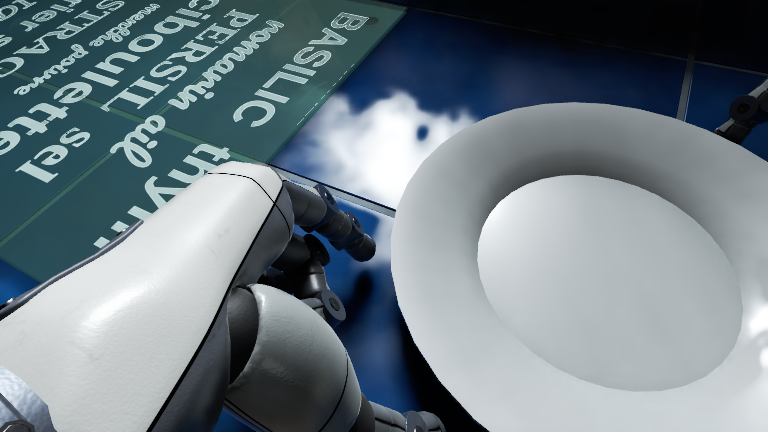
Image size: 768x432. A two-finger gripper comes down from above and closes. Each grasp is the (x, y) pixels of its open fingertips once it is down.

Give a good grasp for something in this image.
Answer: [[201, 176], [230, 142]]

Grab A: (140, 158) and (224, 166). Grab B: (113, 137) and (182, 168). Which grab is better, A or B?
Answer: B

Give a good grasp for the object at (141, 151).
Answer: [[102, 171], [189, 129]]

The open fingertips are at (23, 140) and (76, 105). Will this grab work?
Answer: No

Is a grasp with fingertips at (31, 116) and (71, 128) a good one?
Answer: Yes

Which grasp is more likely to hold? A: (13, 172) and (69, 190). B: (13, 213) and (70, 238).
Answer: A

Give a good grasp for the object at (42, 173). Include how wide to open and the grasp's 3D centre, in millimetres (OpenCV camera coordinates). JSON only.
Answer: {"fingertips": [[6, 171], [81, 188]], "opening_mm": 65, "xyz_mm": [-225, -24, 284]}

